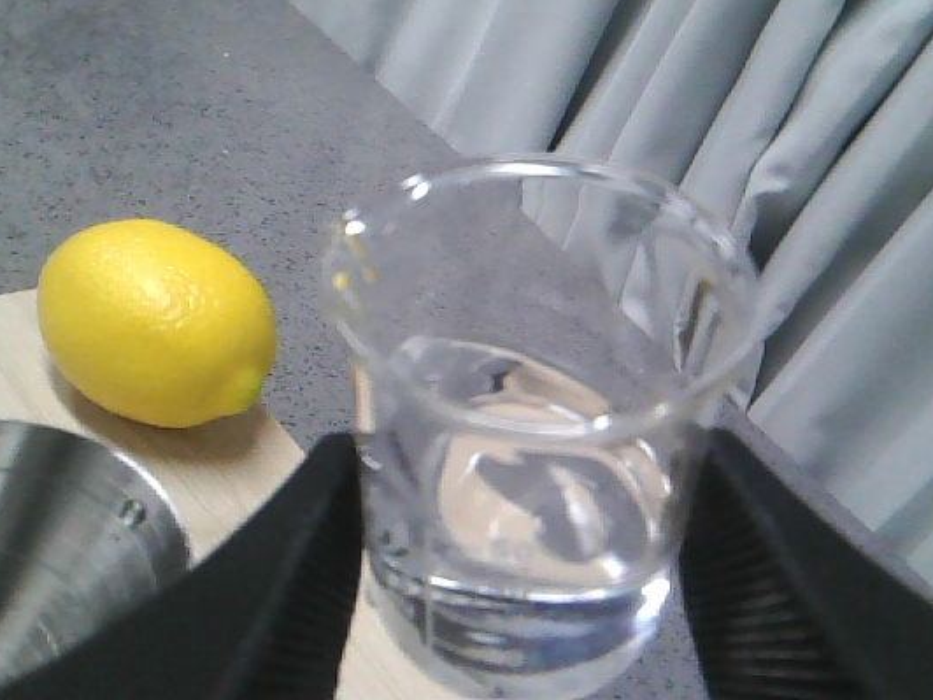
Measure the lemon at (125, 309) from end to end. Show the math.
Real size ≈ 8.1 cm
Edge pixels: (41, 272), (267, 373)
Size in pixels = √((267 − 41)² + (373 − 272)²) = 248 px
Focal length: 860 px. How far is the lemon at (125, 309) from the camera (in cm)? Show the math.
Depth = focal length × real size / size in pixels = 860 × 8.1 / 248 = 28.1 cm
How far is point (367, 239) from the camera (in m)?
0.107
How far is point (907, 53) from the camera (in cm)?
48.2
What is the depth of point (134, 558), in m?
0.133
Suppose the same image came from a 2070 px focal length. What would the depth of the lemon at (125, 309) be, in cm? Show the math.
Depth = focal length × real size / size in pixels = 2070 × 8.1 / 248 = 67.6 cm
